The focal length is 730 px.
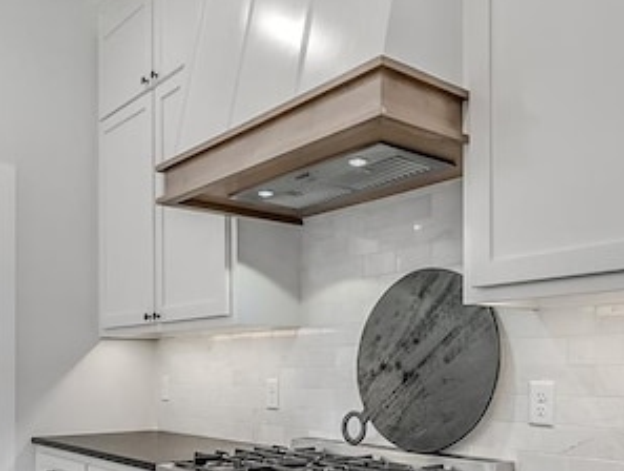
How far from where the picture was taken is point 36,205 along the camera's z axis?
3561mm

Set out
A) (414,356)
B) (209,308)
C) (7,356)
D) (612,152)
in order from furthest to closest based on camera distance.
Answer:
(7,356) > (209,308) > (414,356) > (612,152)

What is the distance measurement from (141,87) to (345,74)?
5.70 ft

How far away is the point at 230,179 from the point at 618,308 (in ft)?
3.96

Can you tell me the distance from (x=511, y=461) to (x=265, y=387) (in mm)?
1214

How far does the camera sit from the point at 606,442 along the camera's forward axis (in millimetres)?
1858

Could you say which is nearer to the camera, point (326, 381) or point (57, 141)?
point (326, 381)

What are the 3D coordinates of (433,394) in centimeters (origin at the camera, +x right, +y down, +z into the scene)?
(38, 50, 225)

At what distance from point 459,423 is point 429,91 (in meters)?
0.99

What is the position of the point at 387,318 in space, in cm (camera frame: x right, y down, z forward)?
(26, 29, 246)

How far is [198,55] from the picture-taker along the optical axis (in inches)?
104

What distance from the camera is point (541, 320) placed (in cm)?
206

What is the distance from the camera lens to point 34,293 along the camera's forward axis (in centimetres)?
349

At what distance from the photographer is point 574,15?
1.70 m

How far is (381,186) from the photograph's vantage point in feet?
7.88

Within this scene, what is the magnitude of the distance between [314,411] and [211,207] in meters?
0.87

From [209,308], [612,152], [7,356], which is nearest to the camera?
[612,152]

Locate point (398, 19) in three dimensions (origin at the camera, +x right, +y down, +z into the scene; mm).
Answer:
(212, -521, 1874)

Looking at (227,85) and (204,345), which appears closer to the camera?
(227,85)

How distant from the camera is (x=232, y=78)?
7.93ft

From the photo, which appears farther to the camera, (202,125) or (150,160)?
(150,160)

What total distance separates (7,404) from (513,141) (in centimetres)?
263

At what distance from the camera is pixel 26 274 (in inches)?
137
